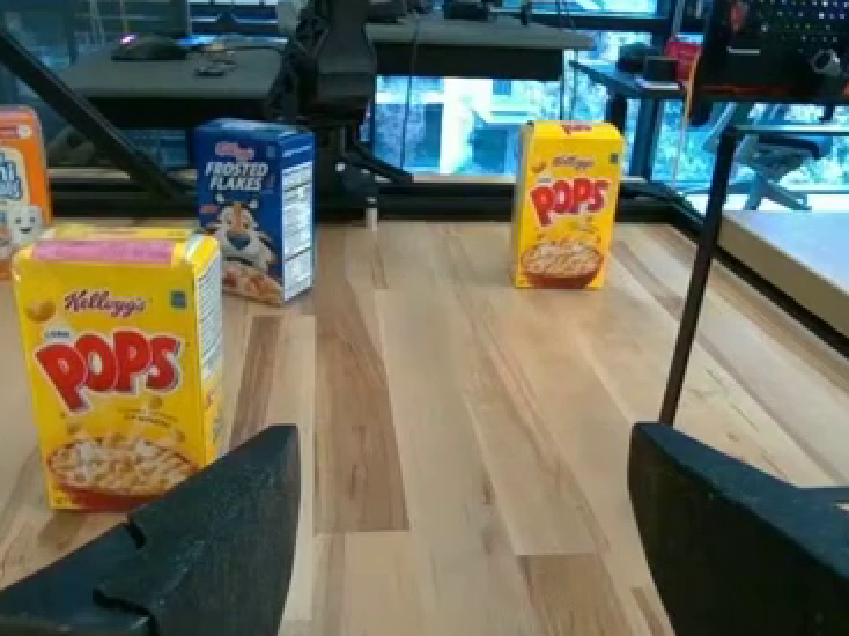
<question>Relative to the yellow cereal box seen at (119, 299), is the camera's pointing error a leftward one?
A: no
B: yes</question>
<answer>A</answer>
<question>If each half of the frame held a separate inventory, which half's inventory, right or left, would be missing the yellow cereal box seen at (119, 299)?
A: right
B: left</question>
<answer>A</answer>
